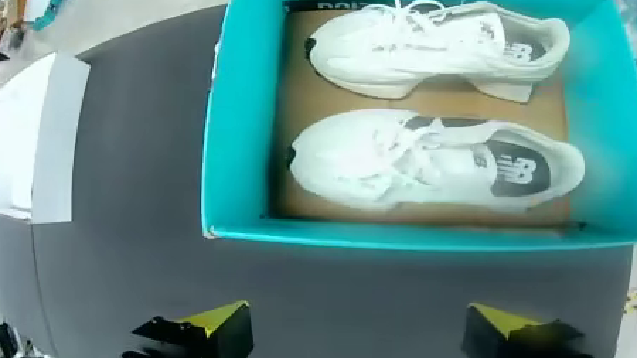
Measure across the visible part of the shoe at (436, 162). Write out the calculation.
Actual size ≈ 7.7 cm
Endpoints: (436, 119), (436, 203)
Size in the image = 203 - 119 = 84 px
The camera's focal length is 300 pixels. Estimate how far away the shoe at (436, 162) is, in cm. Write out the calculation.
Depth = focal length × actual size / size in the image = 300 × 7.7 / 84 = 27.5 cm
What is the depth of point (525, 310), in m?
0.350
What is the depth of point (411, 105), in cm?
33.9
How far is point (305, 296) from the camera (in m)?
0.349
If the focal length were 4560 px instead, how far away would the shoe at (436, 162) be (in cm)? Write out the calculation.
Depth = focal length × actual size / size in the image = 4560 × 7.7 / 84 = 418.0 cm
